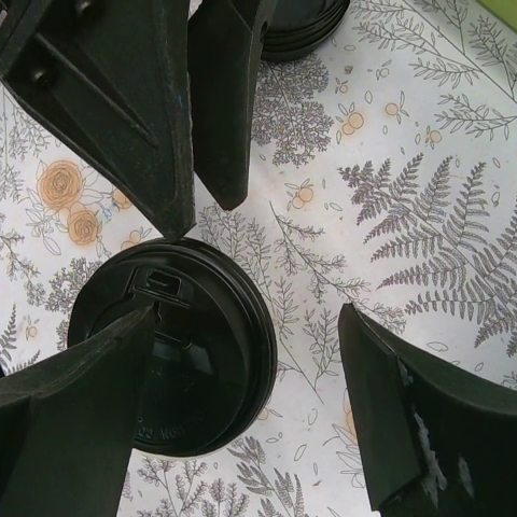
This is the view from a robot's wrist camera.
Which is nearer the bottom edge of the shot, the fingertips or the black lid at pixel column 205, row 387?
the black lid at pixel column 205, row 387
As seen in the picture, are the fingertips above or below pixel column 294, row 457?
above
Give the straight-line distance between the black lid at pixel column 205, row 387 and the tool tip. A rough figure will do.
roughly 3 centimeters
